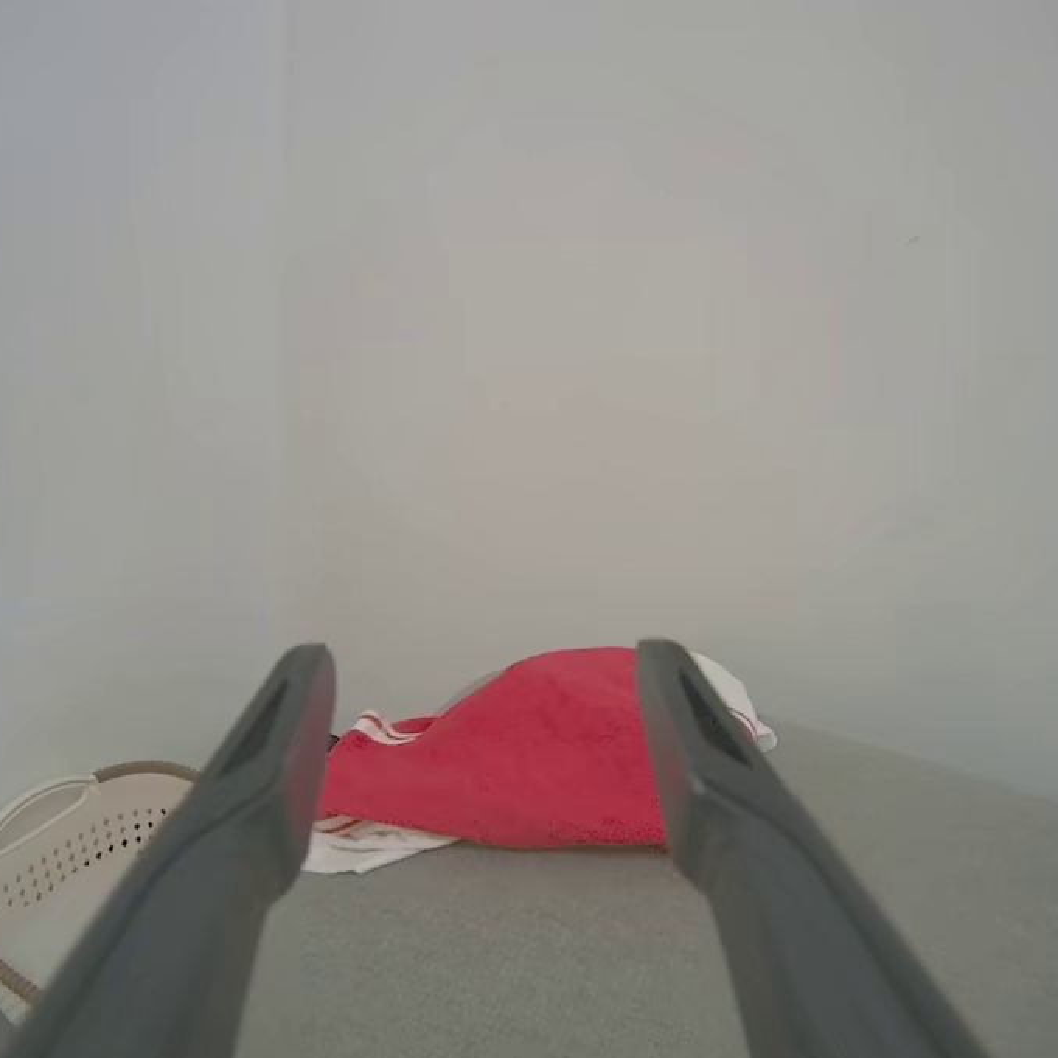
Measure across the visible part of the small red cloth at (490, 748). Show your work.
Physical span ≈ 8.3 cm
Opposite edges: (490, 682), (492, 844)
Span in pixels = sqrt((492 - 490)^2 + (844 - 682)^2) = 162 px
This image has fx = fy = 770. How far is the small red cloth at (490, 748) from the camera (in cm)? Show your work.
Depth = focal length * physical span / span in pixels = 770 * 8.3 / 162 = 39.5 cm
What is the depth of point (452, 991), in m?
0.32
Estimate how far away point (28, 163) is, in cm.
57.3
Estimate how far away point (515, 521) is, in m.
0.79
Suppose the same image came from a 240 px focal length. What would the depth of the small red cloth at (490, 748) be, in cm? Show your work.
Depth = focal length * physical span / span in pixels = 240 * 8.3 / 162 = 12.3 cm
